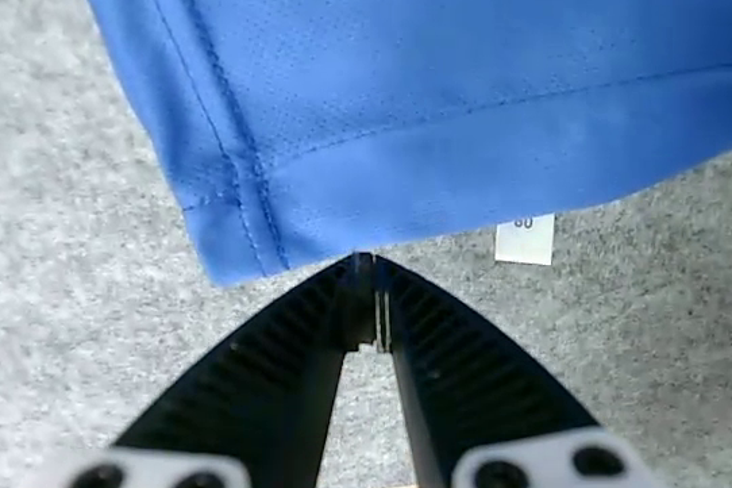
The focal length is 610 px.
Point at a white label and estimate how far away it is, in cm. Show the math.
Pixel: (524, 238)
Edges: (494, 236), (552, 240)
Size in pixels = √((552 - 494)² + (240 - 236)²) = 58 px
True size ≈ 1.5 cm
Distance = focal length · true size / size in pixels = 610 · 1.5 / 58 = 15.8 cm
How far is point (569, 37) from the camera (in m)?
0.13
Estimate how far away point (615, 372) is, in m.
0.19
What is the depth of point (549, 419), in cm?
8.3
